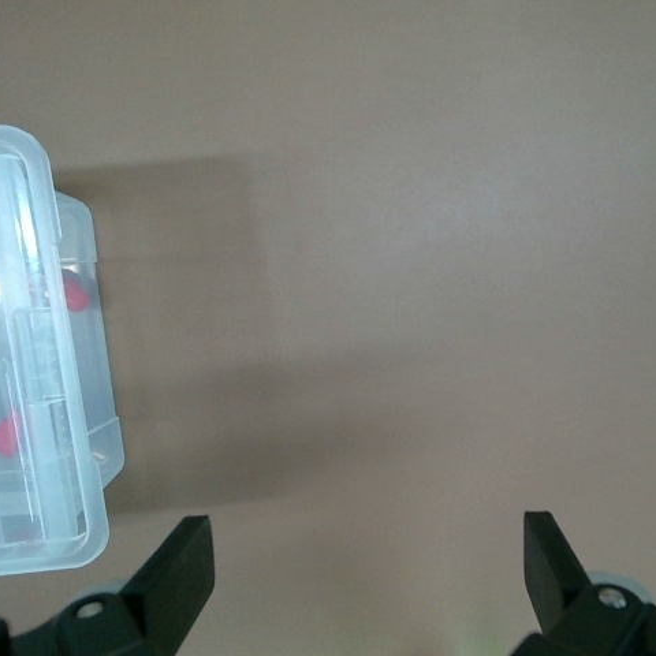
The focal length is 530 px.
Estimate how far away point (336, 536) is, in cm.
66.8
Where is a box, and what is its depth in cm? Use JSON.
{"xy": [43, 451], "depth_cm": 48.5}
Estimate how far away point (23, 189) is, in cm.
43.2
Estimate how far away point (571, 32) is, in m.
0.606
